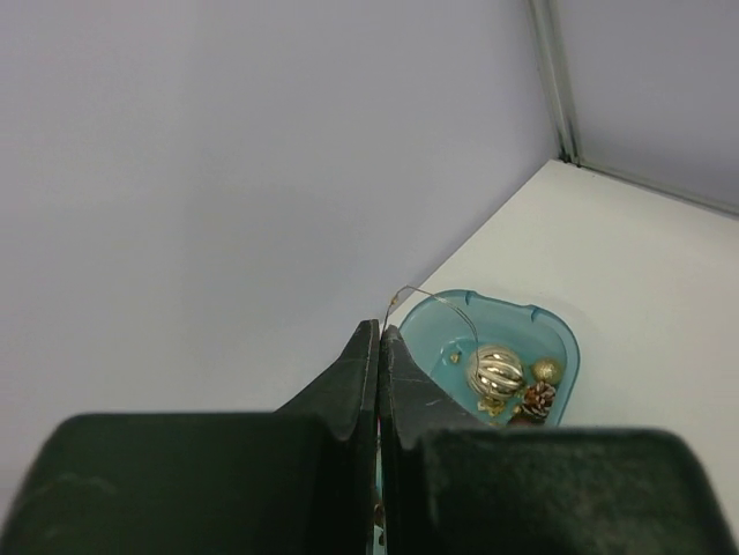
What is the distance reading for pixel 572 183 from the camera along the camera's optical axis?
2.570 feet

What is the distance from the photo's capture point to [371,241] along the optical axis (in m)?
0.71

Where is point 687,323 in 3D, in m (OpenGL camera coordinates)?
(0.394, -0.057, -0.563)

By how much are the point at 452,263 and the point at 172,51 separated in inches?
20.79

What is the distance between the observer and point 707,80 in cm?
56.2

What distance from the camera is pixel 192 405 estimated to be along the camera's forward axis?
26.55 inches

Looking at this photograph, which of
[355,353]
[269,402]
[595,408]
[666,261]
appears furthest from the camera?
[269,402]

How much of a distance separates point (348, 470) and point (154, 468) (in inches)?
0.87

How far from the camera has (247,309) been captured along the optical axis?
64.9 cm

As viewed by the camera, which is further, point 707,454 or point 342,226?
point 342,226

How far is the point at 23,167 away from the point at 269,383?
0.44 m

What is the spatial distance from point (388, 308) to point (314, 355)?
15.2cm

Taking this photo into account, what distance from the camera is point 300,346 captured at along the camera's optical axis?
0.74 m

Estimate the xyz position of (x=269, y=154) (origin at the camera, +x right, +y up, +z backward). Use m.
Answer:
(-0.133, 0.155, -0.564)

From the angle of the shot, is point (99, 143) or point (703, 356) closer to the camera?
point (99, 143)

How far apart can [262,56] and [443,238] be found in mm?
422

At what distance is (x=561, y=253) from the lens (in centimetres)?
71.0

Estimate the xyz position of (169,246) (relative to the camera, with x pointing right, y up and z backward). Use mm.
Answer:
(-253, 38, -550)

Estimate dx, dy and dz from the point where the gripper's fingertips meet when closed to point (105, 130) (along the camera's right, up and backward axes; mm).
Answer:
(-280, 172, -313)

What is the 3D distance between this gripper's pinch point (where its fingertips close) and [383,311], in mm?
653

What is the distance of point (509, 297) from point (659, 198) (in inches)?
10.77

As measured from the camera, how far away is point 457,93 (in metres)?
0.67

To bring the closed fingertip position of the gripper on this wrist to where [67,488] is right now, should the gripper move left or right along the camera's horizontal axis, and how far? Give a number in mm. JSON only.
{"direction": "left", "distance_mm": 22}

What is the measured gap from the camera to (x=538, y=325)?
1.902 feet

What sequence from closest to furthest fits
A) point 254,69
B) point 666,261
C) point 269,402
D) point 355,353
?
1. point 355,353
2. point 254,69
3. point 666,261
4. point 269,402

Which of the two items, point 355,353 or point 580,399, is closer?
point 355,353

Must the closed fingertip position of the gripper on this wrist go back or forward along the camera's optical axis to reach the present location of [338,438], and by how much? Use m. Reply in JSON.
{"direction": "back", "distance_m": 0.108}
